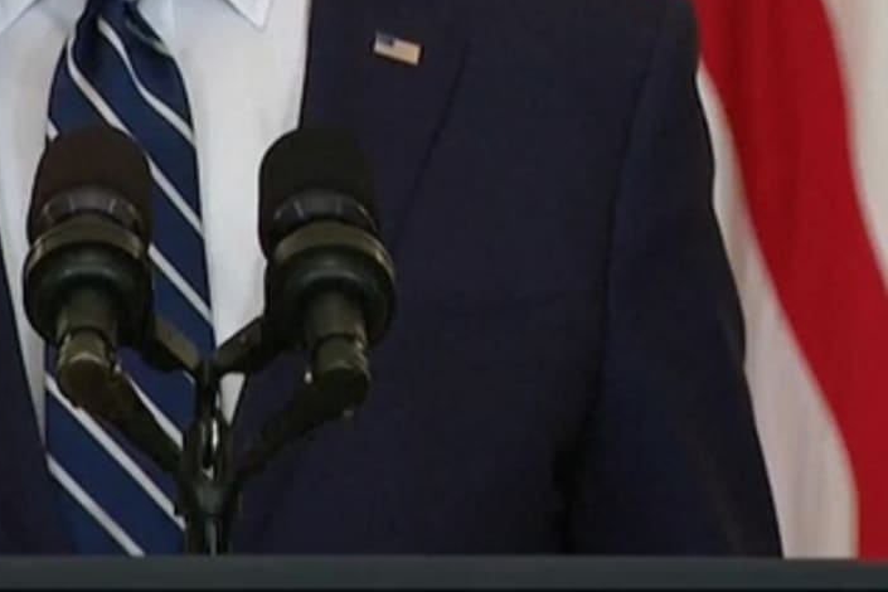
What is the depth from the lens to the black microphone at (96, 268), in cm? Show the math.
Edges: (89, 126), (87, 411)
True span across the line of sight ≈ 11.2 cm
Span in pixels = √((89 - 87)² + (411 - 126)²) = 285 px
Focal length ≈ 15950 px
Distance = focal length × true span / span in pixels = 15950 × 11.2 / 285 = 626.8 cm
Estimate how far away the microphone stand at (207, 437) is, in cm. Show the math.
Edges: (55, 376), (369, 376)
True span across the line of sight ≈ 12.3 cm
Span in pixels = 369 - 55 = 314 px
Distance = focal length × true span / span in pixels = 15950 × 12.3 / 314 = 624.8 cm
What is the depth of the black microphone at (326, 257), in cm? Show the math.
Edges: (322, 129), (333, 418)
True span across the line of sight ≈ 11.3 cm
Span in pixels = √((333 - 322)² + (418 - 129)²) = 289 px
Distance = focal length × true span / span in pixels = 15950 × 11.3 / 289 = 623.7 cm
